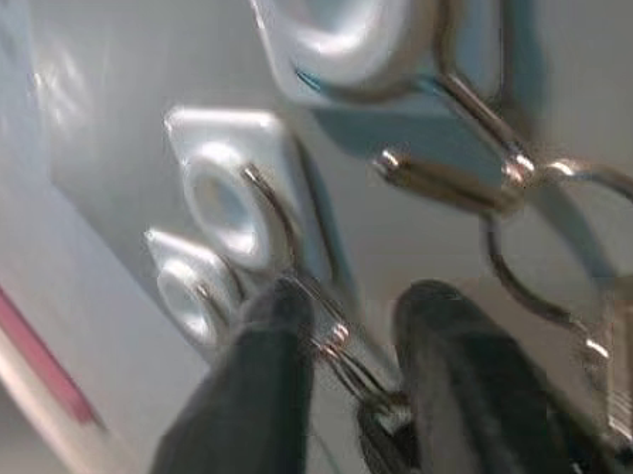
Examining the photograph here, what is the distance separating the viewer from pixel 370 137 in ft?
0.314

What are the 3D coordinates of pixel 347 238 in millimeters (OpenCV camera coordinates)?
(7, 0, 125)

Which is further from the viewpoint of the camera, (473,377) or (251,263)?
(251,263)

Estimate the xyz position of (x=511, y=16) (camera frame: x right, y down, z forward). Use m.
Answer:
(0.025, -0.028, 0.074)

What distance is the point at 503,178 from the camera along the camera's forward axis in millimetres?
87

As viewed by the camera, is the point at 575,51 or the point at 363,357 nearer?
the point at 575,51

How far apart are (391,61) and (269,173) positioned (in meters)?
0.051

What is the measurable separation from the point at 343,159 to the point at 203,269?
78 millimetres

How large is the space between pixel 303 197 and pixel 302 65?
38mm

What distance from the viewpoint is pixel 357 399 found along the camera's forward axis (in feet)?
0.527

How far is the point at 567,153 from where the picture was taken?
0.247 feet

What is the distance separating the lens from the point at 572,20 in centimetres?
7.0

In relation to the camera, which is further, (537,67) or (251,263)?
(251,263)

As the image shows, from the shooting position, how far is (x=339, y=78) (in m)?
0.083

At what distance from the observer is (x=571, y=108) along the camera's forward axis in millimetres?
74

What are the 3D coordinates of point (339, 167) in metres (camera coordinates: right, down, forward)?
(0.004, -0.013, 0.110)

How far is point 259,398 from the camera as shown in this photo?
66 millimetres

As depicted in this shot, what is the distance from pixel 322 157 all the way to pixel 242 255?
0.128 ft

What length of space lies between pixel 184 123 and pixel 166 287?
7.1 centimetres

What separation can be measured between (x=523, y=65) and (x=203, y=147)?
8.1 cm

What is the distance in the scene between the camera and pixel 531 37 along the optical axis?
0.241 ft
